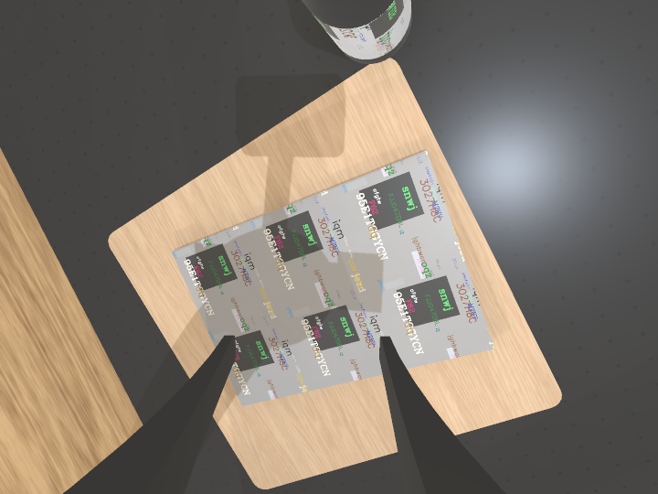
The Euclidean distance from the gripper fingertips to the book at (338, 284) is 13.9cm.
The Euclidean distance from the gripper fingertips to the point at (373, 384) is 18.5cm.
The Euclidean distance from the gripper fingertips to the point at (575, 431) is 26.4cm.
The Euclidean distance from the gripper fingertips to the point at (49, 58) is 35.4cm.
